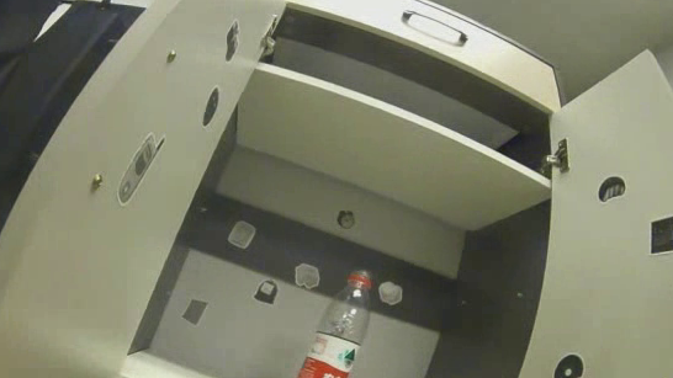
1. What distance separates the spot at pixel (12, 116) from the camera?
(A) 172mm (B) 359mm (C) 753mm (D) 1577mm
(C) 753mm
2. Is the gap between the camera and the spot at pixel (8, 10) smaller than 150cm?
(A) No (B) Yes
(B) Yes
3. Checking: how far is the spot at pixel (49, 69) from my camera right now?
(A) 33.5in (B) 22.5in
(A) 33.5in
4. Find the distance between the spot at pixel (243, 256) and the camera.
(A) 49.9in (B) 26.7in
(B) 26.7in
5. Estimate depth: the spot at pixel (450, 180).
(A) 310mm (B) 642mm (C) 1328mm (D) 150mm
(B) 642mm
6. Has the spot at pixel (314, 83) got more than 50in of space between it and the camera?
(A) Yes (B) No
(B) No
